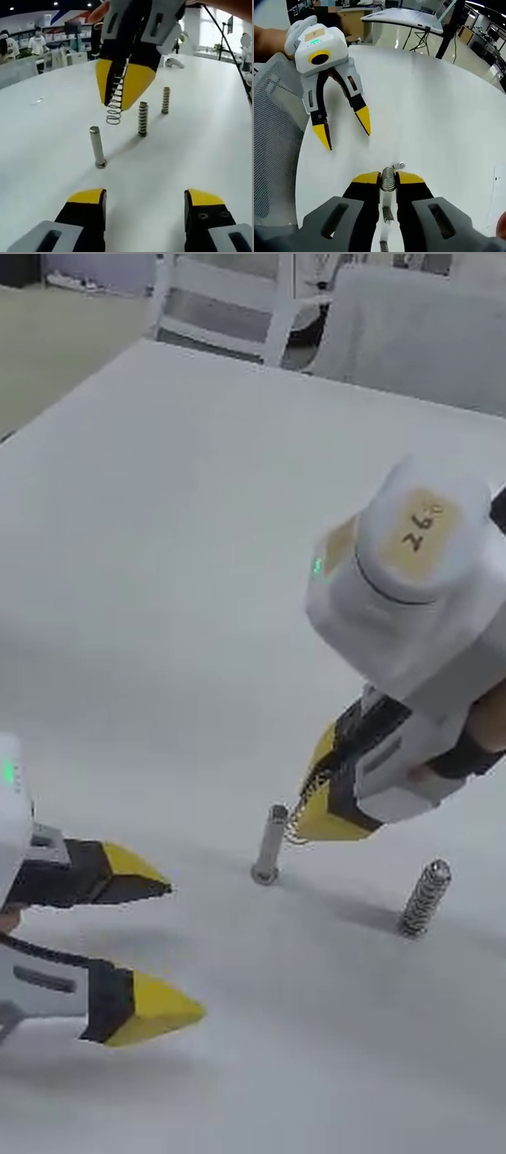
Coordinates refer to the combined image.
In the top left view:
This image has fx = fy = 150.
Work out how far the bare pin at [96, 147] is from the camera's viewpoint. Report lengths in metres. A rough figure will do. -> Somewhere near 0.18 m.
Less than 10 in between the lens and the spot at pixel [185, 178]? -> yes
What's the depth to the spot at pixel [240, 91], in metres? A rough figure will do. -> 0.47 m, roughly.
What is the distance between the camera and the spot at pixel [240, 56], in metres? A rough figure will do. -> Roughly 2.79 m from the viewpoint.
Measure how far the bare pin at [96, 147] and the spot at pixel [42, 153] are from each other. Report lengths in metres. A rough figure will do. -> About 0.12 m apart.
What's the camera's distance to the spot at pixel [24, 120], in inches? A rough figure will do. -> Estimated at 13 in.
